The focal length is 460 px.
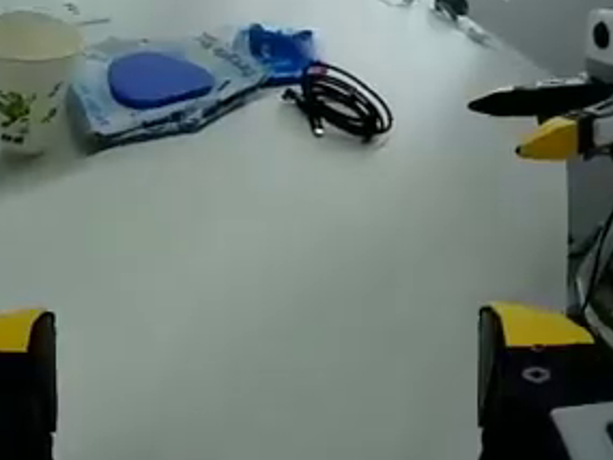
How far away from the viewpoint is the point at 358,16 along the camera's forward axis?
0.861 metres

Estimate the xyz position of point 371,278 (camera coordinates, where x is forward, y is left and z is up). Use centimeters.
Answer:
(33.1, -4.7, -3.6)

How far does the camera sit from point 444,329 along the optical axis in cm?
32.3

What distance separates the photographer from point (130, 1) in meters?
0.479

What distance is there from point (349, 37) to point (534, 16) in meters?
1.665

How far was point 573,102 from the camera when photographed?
0.340 m

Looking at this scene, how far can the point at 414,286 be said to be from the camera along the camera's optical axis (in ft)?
1.128

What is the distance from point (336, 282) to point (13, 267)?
204 mm

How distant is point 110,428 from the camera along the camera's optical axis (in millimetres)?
183

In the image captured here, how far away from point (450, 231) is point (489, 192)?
13.5 centimetres

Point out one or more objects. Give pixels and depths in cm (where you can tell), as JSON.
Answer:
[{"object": "paper cup", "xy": [24, 78], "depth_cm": 20.9}, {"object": "smaller blue packet", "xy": [276, 50], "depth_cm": 50.9}, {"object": "coiled black cable", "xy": [345, 104]}, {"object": "white table", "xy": [211, 250], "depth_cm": 28.5}]

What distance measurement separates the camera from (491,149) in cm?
62.1

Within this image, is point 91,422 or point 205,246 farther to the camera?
point 205,246

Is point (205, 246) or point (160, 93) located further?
point (160, 93)

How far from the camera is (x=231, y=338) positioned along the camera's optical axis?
24.8 cm

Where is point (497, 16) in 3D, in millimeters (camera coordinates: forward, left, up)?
(1924, -978, 996)

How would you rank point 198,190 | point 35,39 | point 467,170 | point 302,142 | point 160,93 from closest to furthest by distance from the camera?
point 35,39
point 198,190
point 160,93
point 302,142
point 467,170

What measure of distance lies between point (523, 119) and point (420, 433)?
762mm
